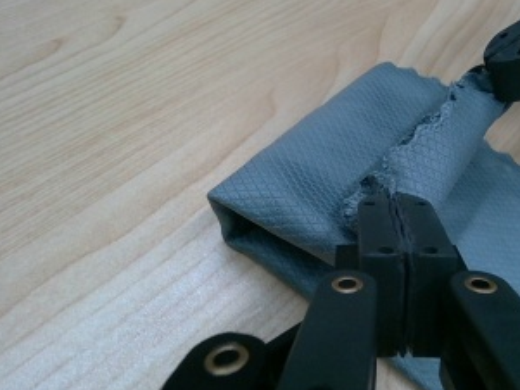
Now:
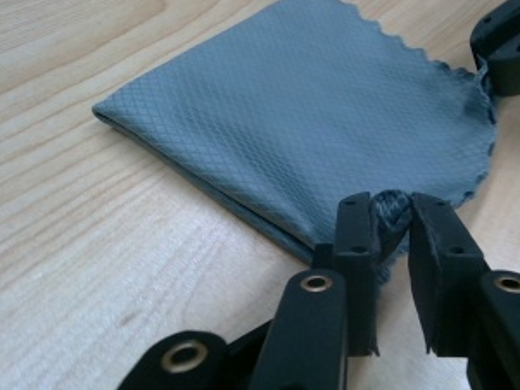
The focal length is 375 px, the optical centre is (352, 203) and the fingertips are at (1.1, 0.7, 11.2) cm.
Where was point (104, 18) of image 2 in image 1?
[224, 126]
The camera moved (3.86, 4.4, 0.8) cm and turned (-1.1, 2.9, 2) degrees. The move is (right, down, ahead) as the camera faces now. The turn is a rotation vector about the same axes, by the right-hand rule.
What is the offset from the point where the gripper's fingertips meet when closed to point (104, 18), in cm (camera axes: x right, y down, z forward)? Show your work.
Match in image 1: (224, 126)
Lens distortion: small
Corrected for the turn = (224, 126) rotated by (1.1, -2.9, -2) degrees = (199, 122)
Disparity in y = 122 - 18 = 104 px
Pixels from centre = 122 - 203 = -81 px
Depth = (focal length · move down - pixels from centre · move ahead) / disparity = (375 · 4.4 - (-81) · 0.8) / 104 = (1650 - (-64.8)) / 104 = 1714.8 / 104 = 16.5 cm
Right of the camera ≈ -11.1 cm
Down from the camera ≈ -8.2 cm
From the fingertips = (right, down, depth) - fingertips = (-11.1, -8.2, 16.5) - (1.1, 0.7, 11.2) = (-12.2, -8.9, 5.3) cm
Between the fingers? no
